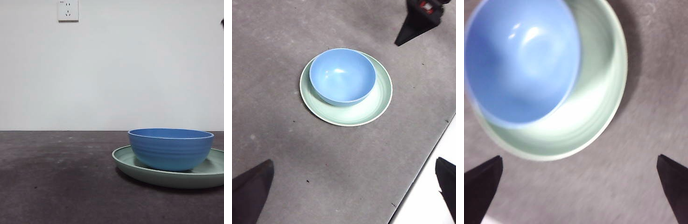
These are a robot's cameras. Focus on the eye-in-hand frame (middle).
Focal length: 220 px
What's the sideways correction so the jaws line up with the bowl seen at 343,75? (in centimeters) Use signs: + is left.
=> 3.0
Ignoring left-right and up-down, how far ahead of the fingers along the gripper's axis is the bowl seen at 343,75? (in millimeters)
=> 394
